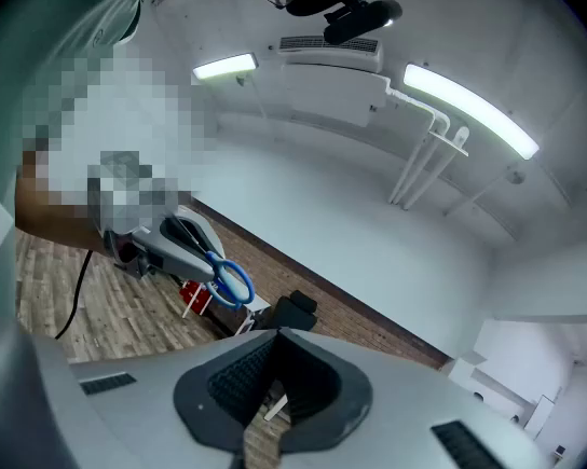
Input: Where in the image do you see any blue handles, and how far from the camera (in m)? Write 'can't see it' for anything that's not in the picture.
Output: (230, 279), 0.18 m
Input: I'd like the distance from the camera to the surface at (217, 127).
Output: about 3.13 m
